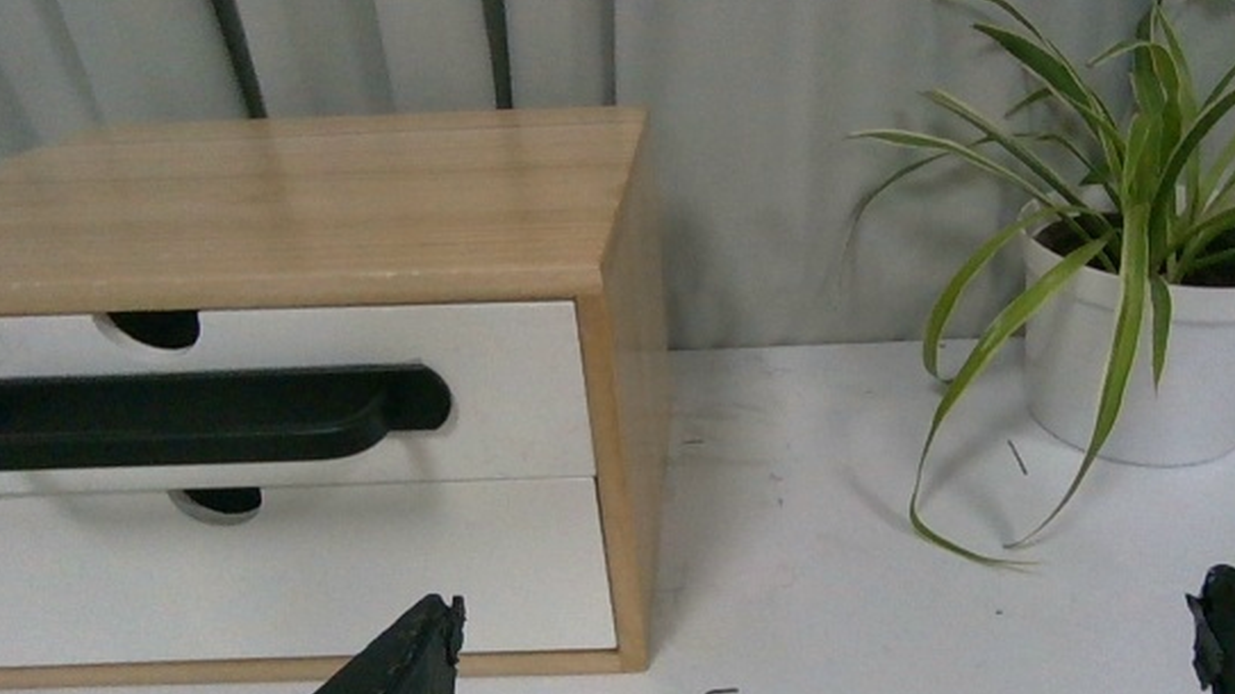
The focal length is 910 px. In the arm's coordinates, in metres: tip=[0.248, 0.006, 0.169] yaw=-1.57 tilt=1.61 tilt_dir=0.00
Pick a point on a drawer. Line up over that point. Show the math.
Drawer: pixel (521, 385)
Spot straight below the gripper: below the picture
Offset right in the picture ≈ -0.085 m
Offset up in the picture ≈ 0.233 m
Picture right, in the arm's axes = (cos(yaw), sin(yaw)) = (cos(-1.57), sin(-1.57)) = (0.001, -1.000)
Picture up, in the arm's axes = (-sin(yaw), cos(yaw)) = (1.000, 0.001)
Move = offset right × picture right + offset up × picture up = -0.085 × (0.001, -1.000) + 0.233 × (1.000, 0.001) = (0.233, 0.085) m
Target = tip + move = (0.248, 0.006) + (0.233, 0.085) = (0.481, 0.091) m
Distance to move = √(0.233² + 0.085²) = 0.248 m
Lined up already (within 0.02 m)? 0.248 ≥ 0.02, so no
